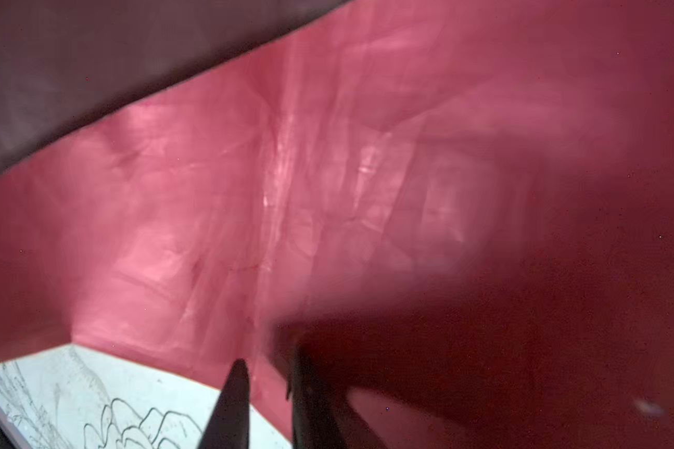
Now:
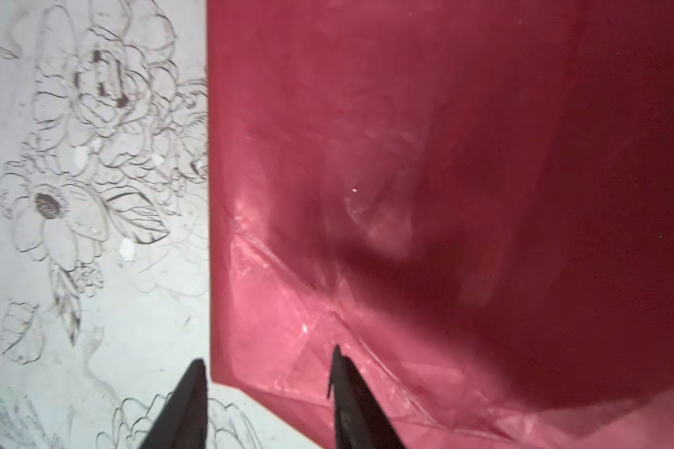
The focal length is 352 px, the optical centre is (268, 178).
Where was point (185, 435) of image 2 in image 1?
on the gripper
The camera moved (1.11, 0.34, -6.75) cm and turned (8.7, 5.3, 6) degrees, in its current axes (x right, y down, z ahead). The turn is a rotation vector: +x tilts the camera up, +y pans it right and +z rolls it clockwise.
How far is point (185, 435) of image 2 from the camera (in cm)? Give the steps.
In image 1: it moves with the camera, so can't triangulate
Depth by eye ≈ 7.0 cm
